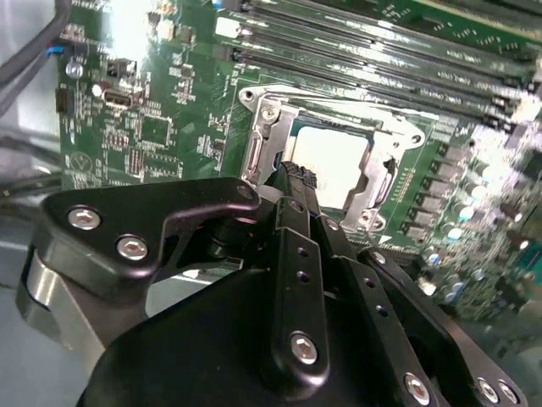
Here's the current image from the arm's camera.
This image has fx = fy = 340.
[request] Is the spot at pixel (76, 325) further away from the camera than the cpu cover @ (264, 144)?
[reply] no
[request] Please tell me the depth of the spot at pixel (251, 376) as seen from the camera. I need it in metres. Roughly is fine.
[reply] around 0.06 metres
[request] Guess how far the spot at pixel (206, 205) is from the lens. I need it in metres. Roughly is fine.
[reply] around 0.10 metres
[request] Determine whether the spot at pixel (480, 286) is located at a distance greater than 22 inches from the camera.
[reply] no
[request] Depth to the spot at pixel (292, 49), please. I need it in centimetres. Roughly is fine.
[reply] around 16 centimetres
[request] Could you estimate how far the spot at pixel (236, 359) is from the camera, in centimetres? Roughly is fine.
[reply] around 6 centimetres
